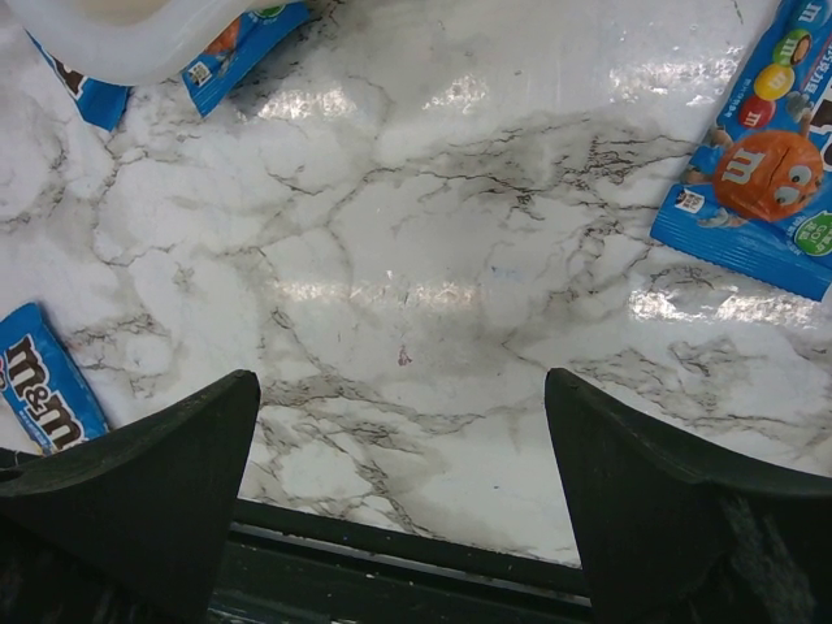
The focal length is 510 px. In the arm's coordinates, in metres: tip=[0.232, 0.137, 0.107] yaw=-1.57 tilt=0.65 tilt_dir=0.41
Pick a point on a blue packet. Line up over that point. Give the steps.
Blue packet: pixel (44, 389)
Going straight down, the gripper lands at: (466, 302)
Offset right in the image ≈ -0.258 m
Offset up in the image ≈ -0.067 m
Image right, in the arm's axes = (cos(yaw), sin(yaw)) = (cos(-1.57), sin(-1.57)) = (0.001, -1.000)
Image up, in the arm's axes = (-sin(yaw), cos(yaw)) = (1.000, 0.001)
Move = offset right · image right + offset up · image up = -0.258 · (0.001, -1.000) + (-0.067) · (1.000, 0.001) = (-0.067, 0.258) m
New position = tip + move = (0.232, 0.137) + (-0.067, 0.258) = (0.165, 0.395) m
Length of the move = √((-0.067)² + 0.258²) = 0.267 m
Lined up before moving (within 0.02 m)? 0.267 ≥ 0.02, so no
